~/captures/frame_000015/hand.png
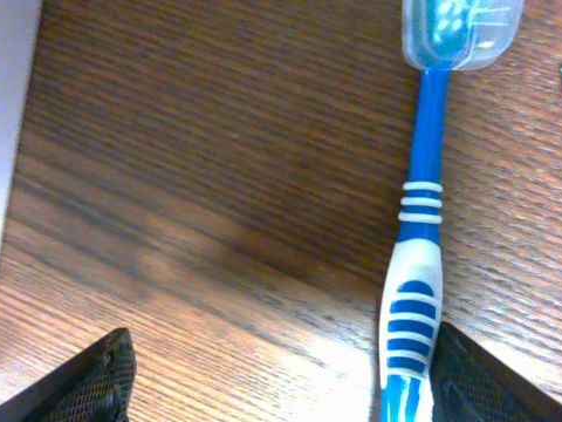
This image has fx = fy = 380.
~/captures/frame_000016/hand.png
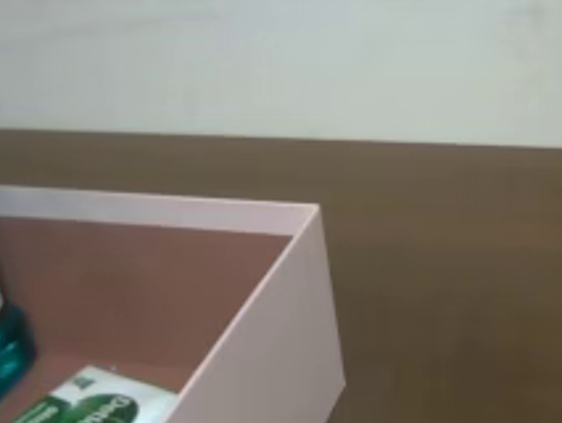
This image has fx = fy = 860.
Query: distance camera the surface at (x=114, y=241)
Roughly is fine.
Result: 40 centimeters.
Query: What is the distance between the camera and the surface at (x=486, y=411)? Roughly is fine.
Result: 36 centimeters.
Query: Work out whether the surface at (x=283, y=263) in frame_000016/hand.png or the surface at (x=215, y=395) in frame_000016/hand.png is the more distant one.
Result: The surface at (x=283, y=263) in frame_000016/hand.png.
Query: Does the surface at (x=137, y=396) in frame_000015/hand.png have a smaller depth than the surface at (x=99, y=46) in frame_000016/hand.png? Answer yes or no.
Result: Yes.
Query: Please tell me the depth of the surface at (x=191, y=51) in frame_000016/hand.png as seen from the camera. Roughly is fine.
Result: 67 centimeters.
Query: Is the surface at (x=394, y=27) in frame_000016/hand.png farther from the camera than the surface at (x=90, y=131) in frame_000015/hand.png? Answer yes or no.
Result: Yes.
